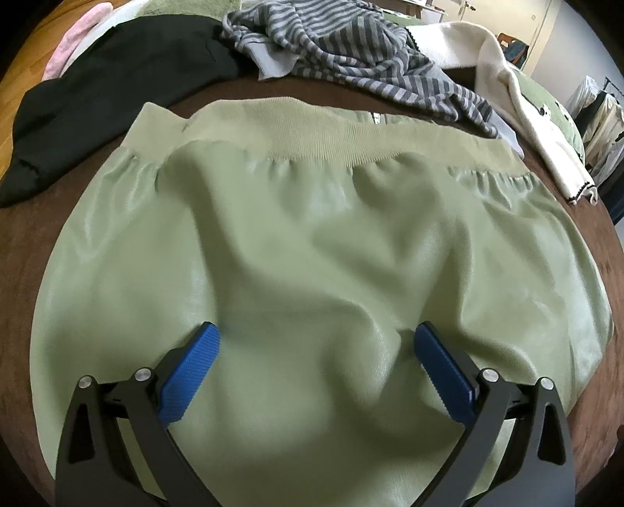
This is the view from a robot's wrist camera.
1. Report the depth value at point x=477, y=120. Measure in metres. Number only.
0.266
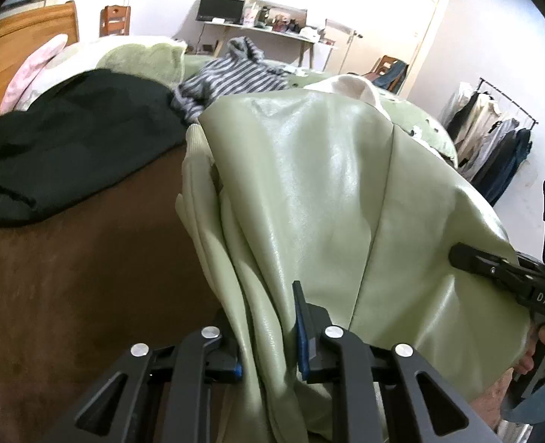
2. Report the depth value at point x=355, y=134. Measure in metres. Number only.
0.166
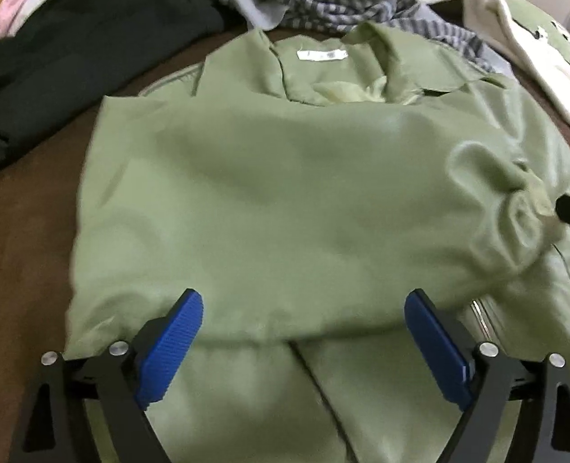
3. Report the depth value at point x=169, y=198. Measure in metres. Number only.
0.172
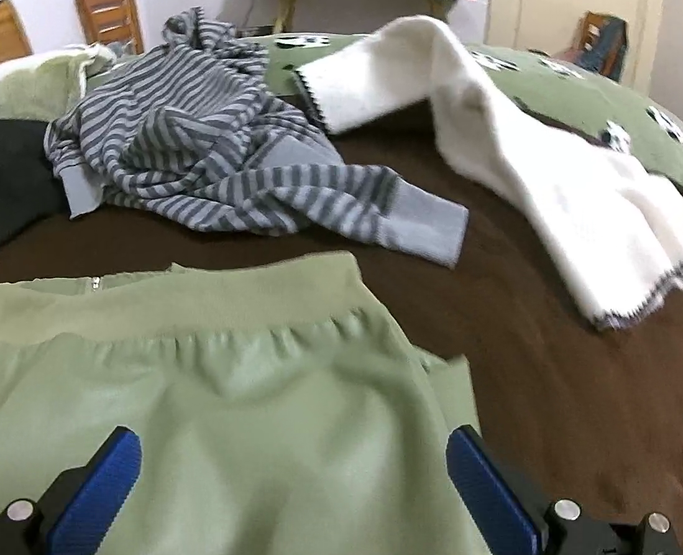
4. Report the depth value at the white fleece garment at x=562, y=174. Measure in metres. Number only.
0.417
